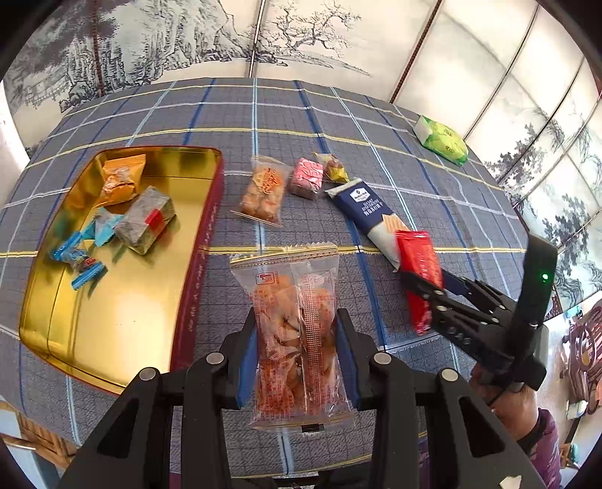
Input: If the navy cracker pack were slid to the green packet at (442,139), which way would it move in the image, down or up?
Output: up
Input: To place the grey-green block at (147,220) at the yellow candy, which direction across the image would it travel, left or right?
Output: right
Input: Against the orange packet at (120,181), is the green packet at (442,139) positioned right or left in this shot?
Output: right
Input: Given the grey-green block at (147,220), is the navy cracker pack left or right of it in the image?
Output: right
